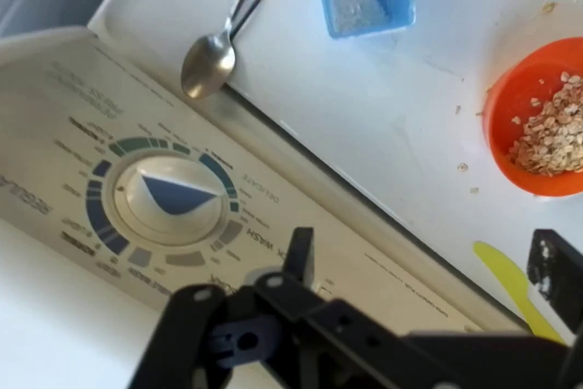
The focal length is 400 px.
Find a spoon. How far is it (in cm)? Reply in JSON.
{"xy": [209, 66], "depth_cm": 30.9}
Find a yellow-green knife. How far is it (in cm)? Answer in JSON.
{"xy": [511, 286], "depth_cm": 39.5}
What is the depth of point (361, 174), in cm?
35.9
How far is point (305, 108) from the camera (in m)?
0.340
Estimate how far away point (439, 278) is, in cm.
38.7
